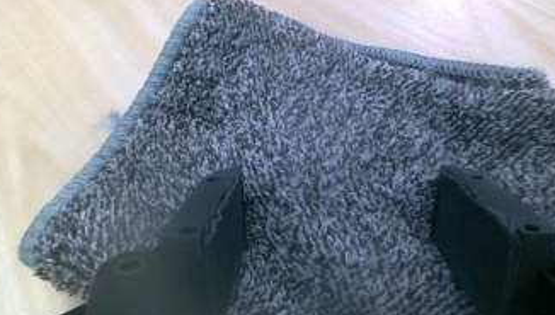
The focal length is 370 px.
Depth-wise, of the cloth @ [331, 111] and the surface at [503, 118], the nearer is the surface at [503, 118].
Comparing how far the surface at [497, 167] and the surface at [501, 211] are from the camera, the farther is the surface at [497, 167].
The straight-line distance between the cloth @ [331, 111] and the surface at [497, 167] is 5.3 centimeters.
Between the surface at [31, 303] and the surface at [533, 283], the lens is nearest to the surface at [533, 283].
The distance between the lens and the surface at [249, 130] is 11.9 centimeters.
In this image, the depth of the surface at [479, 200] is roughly 7.5 centimeters.
